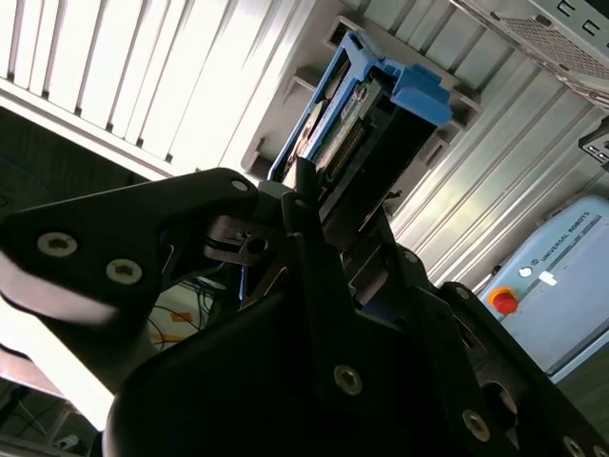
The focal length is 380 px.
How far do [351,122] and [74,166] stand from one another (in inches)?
61.44

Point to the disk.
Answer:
[346, 134]

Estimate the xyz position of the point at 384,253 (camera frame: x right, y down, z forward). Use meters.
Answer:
(0.028, 0.009, 0.129)

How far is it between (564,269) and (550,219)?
8.5 cm

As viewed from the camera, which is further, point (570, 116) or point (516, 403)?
point (570, 116)

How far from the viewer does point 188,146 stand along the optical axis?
1.551 feet

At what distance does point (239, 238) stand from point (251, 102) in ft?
1.196

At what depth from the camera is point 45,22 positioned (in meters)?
0.407

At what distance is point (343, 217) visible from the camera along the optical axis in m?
0.139

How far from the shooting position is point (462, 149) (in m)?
0.454

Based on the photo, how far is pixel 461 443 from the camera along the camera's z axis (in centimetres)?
6.4

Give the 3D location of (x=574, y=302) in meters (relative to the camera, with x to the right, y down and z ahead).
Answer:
(0.387, 0.109, 0.533)

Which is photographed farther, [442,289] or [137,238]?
[442,289]

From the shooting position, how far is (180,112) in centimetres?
45.1

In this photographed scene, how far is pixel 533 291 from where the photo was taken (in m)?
0.516

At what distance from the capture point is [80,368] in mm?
64

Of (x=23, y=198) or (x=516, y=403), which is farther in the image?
(x=23, y=198)

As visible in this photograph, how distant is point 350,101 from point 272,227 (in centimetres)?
7.1
